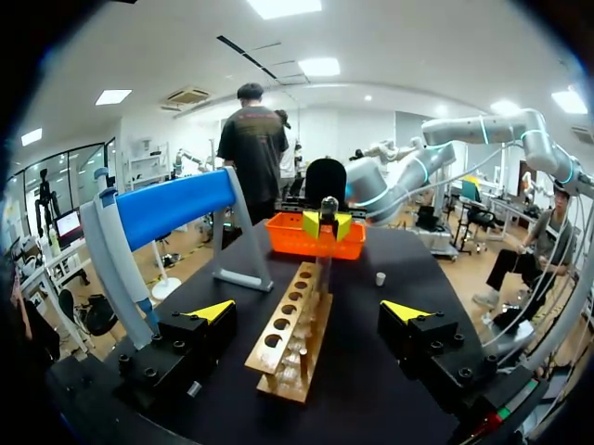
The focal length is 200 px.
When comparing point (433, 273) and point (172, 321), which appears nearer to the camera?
point (172, 321)

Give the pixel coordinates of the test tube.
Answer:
(325, 260)

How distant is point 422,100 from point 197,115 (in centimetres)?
539.8

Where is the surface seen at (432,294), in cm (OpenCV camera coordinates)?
(30.6, 15.1, 39.1)

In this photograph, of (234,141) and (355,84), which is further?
(355,84)

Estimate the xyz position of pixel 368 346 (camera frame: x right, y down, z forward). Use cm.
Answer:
(10.4, 19.4, 28.3)

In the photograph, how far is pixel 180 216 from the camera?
9.34 inches

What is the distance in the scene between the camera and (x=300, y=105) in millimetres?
4299

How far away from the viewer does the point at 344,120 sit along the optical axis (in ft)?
14.581

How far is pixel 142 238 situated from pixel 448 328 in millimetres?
284

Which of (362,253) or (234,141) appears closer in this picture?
(362,253)

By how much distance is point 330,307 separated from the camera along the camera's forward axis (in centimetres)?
38.2

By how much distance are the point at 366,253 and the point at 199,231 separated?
292.9 cm

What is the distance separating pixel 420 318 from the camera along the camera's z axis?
71mm

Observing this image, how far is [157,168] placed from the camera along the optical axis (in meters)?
3.521

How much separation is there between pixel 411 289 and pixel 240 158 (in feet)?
3.459

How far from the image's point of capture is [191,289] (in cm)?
41.0

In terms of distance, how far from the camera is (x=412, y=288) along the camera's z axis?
42.0 cm
